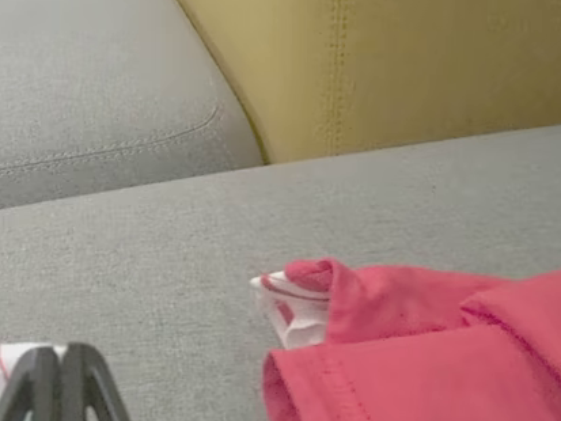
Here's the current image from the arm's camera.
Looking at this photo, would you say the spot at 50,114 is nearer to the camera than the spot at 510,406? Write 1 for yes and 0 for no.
0
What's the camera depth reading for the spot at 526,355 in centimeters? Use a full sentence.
The spot at 526,355 lies at roughly 20.0 cm from the camera.
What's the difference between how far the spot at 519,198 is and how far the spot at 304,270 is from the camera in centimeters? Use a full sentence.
Relative to the spot at 304,270, the spot at 519,198 is further back by 12.9 cm.
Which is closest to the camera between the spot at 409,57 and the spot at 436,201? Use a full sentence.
Checking the spot at 409,57 against the spot at 436,201, the one with less depth is the spot at 436,201.
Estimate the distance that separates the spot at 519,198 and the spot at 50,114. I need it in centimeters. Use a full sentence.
A straight line from the spot at 519,198 to the spot at 50,114 would be 36.2 cm long.
